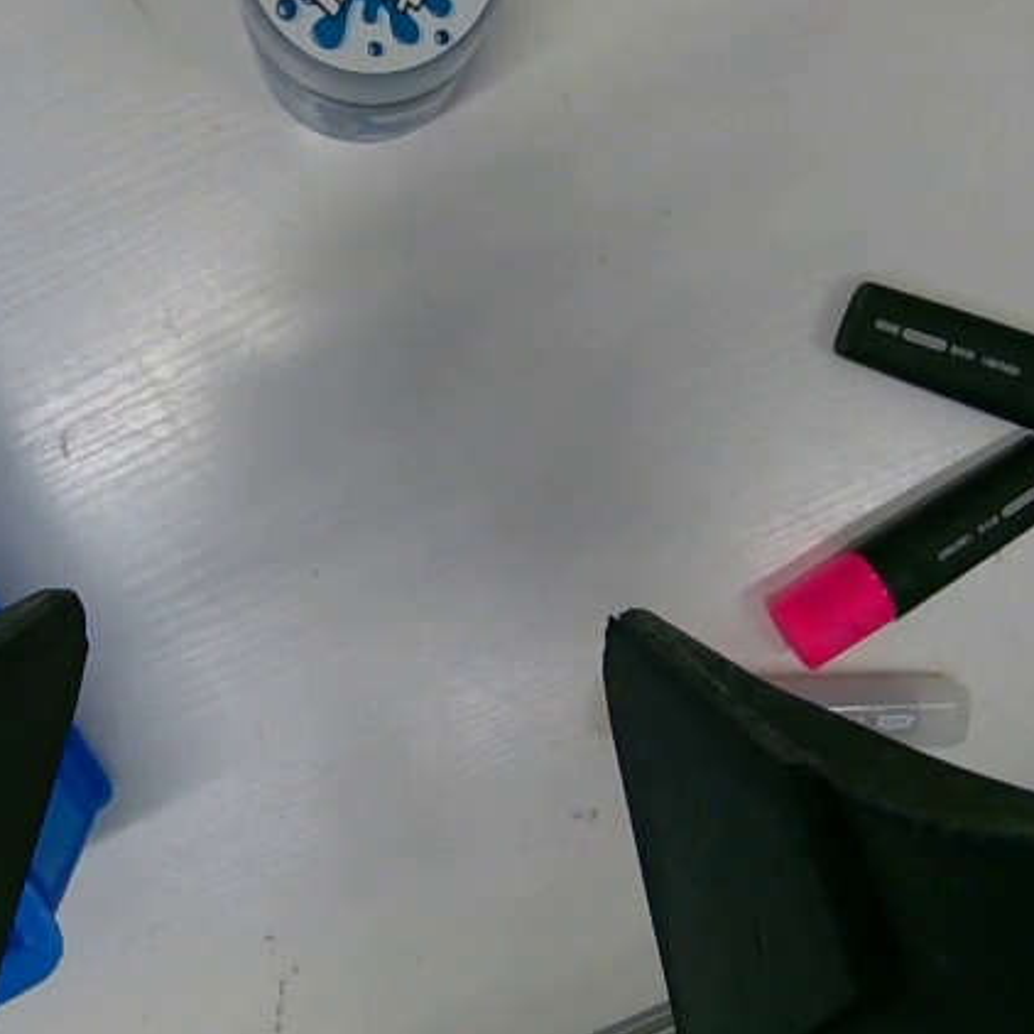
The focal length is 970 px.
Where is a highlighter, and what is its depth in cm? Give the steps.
Pixel: (1018, 376)
Edges: (990, 410), (1017, 329)
Span in the image = √((1017 - 990)² + (410 - 329)²) = 85 px
Physical span ≈ 2.6 cm
Distance from the camera = focal length · physical span / span in the image = 970 · 2.6 / 85 = 29.7 cm
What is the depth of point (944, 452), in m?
0.312
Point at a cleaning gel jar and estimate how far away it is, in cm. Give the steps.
Pixel: (368, 13)
Edges: (248, 29), (486, 29)
Span in the image = 486 - 248 = 238 px
Physical span ≈ 5.4 cm
Distance from the camera = focal length · physical span / span in the image = 970 · 5.4 / 238 = 22.0 cm
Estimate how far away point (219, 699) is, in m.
0.316
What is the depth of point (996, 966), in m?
0.058
